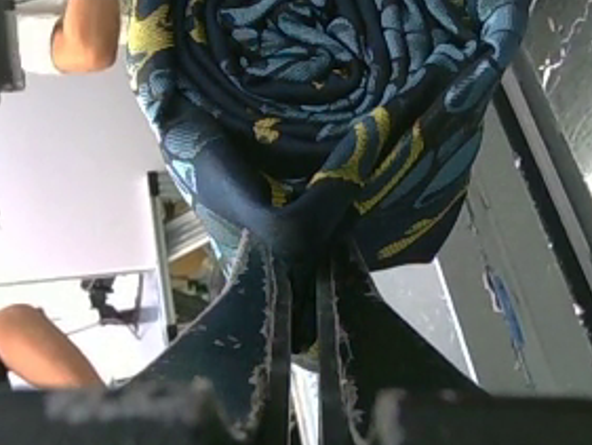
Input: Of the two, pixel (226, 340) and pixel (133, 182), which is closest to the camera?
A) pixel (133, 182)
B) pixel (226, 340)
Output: B
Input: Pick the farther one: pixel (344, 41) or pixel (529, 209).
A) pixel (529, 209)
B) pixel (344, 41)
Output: A
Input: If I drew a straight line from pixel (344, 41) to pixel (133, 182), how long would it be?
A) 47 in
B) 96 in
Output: B
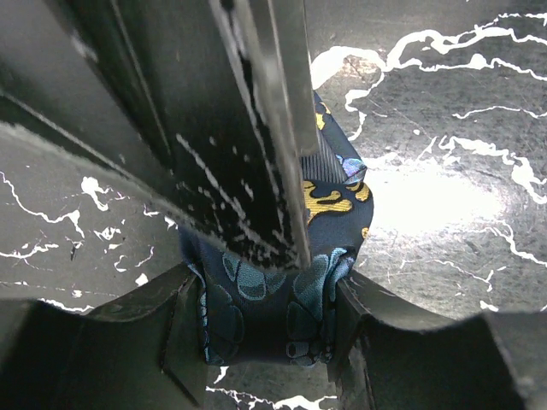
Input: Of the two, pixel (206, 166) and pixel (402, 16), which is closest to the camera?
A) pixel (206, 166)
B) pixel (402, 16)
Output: A
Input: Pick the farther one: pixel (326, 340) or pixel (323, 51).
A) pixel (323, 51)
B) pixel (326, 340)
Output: A
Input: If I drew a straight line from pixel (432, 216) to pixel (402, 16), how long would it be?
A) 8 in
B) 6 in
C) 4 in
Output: C
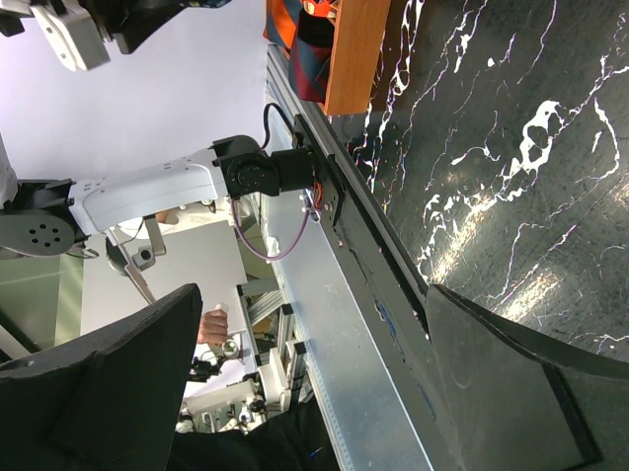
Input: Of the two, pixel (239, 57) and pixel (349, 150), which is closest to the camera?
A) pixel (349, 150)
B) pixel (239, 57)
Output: A
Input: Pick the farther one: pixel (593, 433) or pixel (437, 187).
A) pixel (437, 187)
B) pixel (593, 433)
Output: A
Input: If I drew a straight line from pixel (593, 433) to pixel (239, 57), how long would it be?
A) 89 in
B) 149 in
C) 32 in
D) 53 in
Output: C
